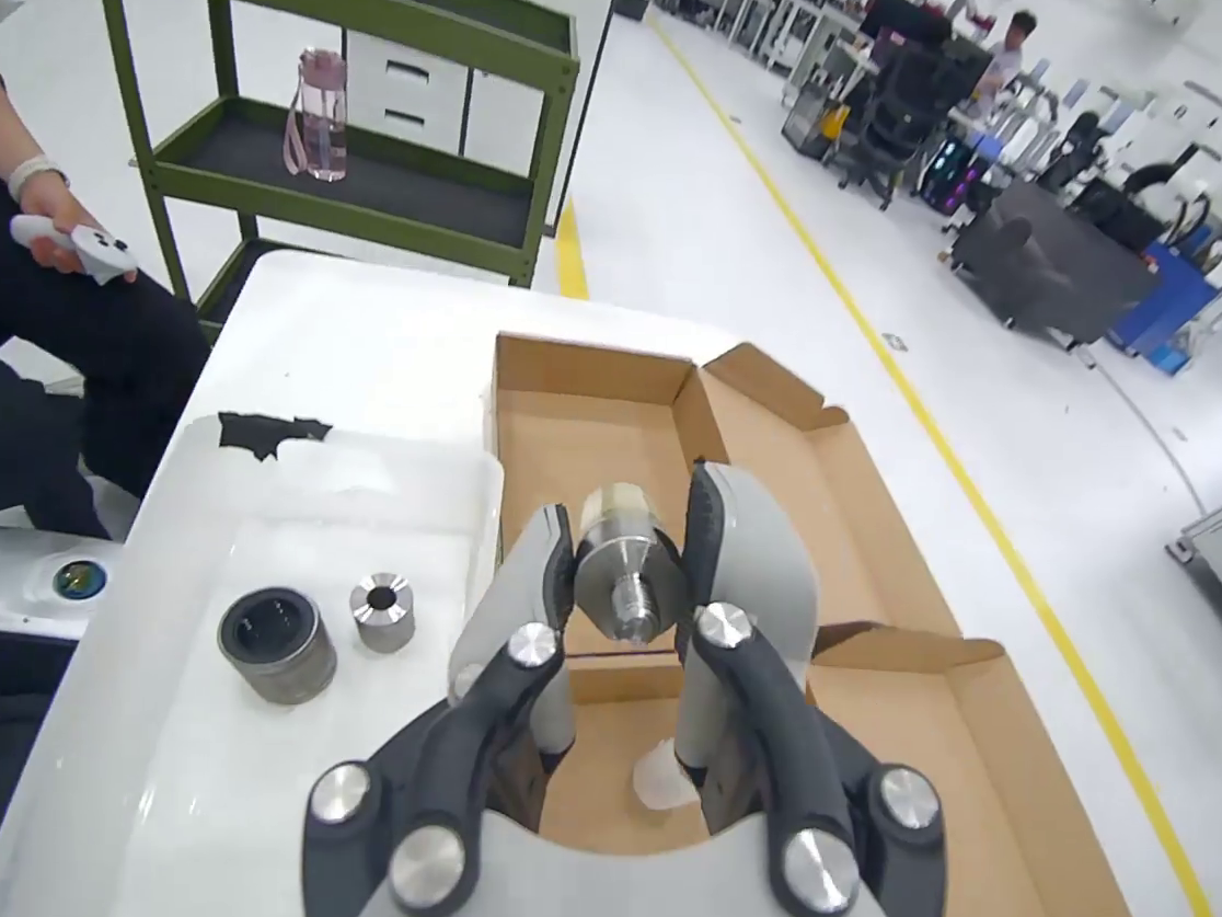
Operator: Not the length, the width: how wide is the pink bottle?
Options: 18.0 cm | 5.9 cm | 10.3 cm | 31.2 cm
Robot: 10.3 cm
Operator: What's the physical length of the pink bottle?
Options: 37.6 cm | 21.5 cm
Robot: 21.5 cm
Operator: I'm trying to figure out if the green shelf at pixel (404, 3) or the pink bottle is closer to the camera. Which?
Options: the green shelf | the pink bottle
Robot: the green shelf
